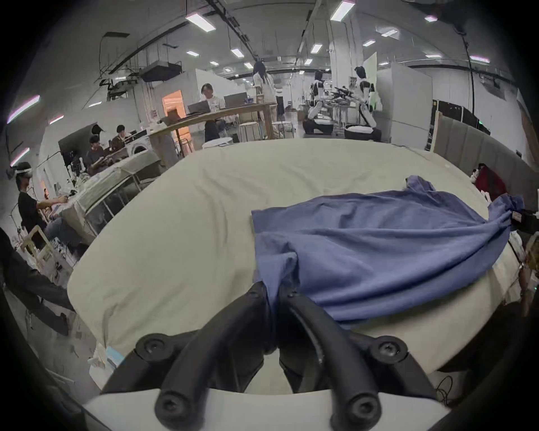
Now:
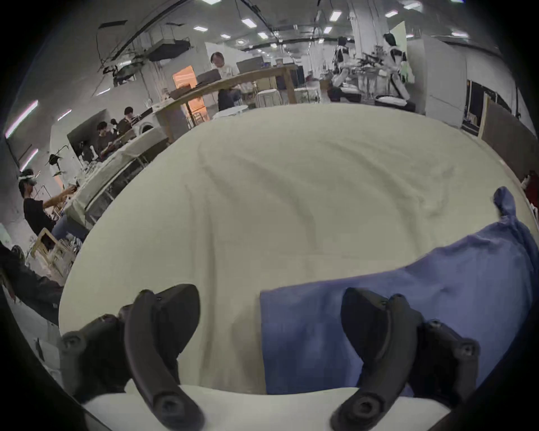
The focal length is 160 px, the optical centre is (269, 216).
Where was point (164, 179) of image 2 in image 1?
[181, 187]
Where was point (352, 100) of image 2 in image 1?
[324, 131]
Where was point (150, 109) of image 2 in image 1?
[144, 131]
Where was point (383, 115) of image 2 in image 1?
[331, 146]
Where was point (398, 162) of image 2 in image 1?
[320, 175]
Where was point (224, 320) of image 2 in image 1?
[231, 230]
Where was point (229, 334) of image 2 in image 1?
[234, 233]
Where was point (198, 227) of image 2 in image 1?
[215, 205]
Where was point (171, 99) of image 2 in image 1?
[164, 124]
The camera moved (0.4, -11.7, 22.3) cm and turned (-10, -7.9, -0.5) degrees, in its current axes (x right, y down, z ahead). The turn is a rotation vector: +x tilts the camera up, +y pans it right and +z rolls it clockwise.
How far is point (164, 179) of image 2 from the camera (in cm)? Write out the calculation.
Same point in image 1: (181, 187)
Lens distortion: too large to triangulate
Depth by eye ≈ 34.0 cm
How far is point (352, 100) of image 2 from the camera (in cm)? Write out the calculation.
Same point in image 1: (324, 131)
Lens distortion: too large to triangulate
Depth by eye ≈ 234.3 cm
